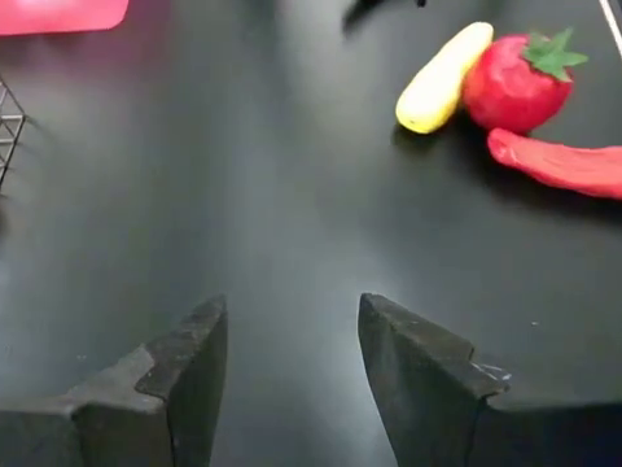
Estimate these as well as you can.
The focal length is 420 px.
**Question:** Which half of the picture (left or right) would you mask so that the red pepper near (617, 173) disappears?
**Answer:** Right.

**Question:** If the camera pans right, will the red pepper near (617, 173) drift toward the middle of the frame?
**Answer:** Yes.

